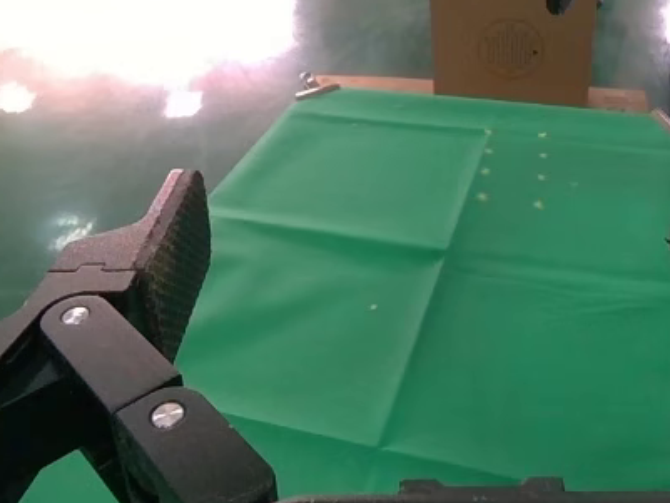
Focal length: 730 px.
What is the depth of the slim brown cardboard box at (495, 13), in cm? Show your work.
Real span ~ 37.5 cm
Edges: (432, 8), (595, 22)
Span in the image = sqrt((595 - 432)**2 + (22 - 8)**2) = 164 px
Distance from the camera = focal length * real span / span in the image = 730 * 37.5 / 164 = 166.9 cm
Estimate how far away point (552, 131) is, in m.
1.05
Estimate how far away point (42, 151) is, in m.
2.29
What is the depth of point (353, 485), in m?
0.60
